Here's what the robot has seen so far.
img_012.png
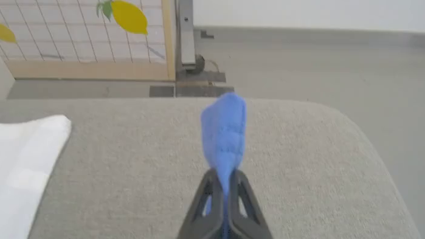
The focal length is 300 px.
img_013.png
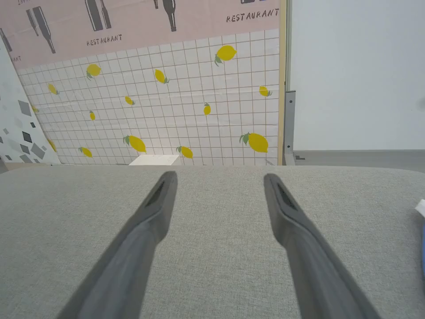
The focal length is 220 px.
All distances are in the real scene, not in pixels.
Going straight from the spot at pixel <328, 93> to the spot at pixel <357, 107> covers 132 millimeters.
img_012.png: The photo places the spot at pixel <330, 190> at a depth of 294 millimeters.
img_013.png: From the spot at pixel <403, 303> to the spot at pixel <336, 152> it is 942 millimeters.
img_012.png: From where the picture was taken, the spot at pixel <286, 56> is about 1036 millimeters away.
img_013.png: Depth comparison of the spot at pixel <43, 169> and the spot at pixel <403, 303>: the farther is the spot at pixel <43, 169>.
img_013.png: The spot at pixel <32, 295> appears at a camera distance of 234 millimeters.
